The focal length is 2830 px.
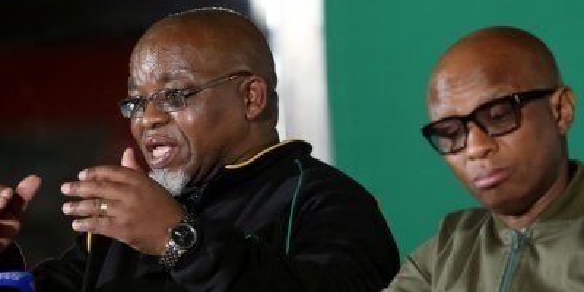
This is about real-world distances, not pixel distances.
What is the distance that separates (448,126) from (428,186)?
294 centimetres

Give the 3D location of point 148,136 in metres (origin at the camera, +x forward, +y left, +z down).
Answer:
(5.60, 0.28, -0.02)

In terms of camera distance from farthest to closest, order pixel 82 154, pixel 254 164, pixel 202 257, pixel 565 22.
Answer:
pixel 82 154 > pixel 565 22 > pixel 254 164 > pixel 202 257

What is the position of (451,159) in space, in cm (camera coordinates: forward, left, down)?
(435, -25, 2)

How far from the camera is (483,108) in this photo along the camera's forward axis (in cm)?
424

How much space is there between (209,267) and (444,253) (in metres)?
0.40

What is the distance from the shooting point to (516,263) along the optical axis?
169 inches

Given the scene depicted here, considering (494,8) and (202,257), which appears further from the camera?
(494,8)

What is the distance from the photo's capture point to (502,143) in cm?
426

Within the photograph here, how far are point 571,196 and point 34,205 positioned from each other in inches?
173

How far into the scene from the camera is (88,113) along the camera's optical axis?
335 inches

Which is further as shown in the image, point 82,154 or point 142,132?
point 82,154

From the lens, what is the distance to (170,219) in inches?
186

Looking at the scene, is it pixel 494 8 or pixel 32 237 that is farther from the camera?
pixel 32 237

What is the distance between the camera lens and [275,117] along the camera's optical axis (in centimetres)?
589

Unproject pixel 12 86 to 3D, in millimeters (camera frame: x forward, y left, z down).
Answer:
(8655, 853, -181)

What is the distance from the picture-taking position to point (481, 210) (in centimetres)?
463

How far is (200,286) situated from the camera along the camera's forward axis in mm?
4715

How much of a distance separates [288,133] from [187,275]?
323 cm

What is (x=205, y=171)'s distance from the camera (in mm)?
5718

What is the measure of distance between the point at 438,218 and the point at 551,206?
2948mm

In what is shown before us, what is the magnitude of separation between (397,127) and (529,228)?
3.00 meters

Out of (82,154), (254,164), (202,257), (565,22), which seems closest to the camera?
(202,257)
